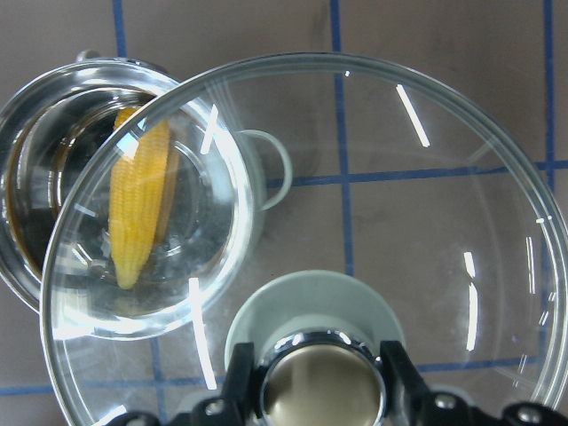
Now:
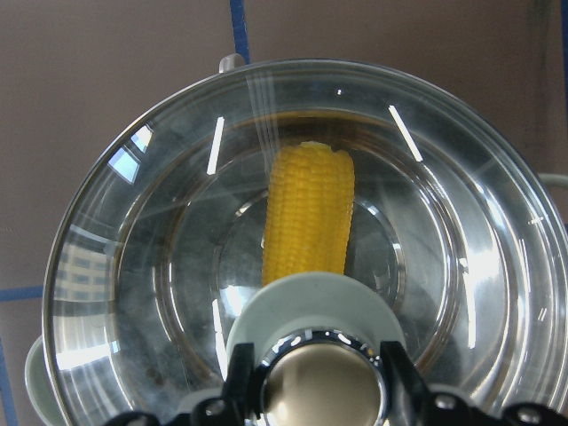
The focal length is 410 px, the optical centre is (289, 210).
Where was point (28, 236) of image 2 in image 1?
out of view
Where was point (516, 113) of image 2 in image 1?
[299, 97]
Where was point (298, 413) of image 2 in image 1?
moved
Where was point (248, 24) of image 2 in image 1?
[123, 26]
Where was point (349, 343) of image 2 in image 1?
moved
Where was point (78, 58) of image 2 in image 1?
[7, 41]
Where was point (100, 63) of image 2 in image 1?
[22, 46]
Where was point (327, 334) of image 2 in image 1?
moved
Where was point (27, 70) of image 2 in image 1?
out of view
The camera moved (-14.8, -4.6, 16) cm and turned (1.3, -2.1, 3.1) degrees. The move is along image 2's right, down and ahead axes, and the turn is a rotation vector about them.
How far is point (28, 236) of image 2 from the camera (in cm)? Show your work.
Match in image 1: out of view, so can't triangulate
Depth ≈ 33.1 cm
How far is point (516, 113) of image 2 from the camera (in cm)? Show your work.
Match in image 1: (299, 97)
Lens distortion: small
Without the rotation = (299, 97) rotated by (-1.3, 2.1, -3.1) degrees = (308, 106)
Shift in x = 308 − 516 = -208 px
Pixels from centre = 308 − 289 = 19 px
Depth = (focal length × move right − pixels from centre × move ahead) / shift = (410 × (-14.8) − 19 × 16) / (-208) = (-6068 − 304) / (-208) = -6372 / (-208) = 30.6 cm
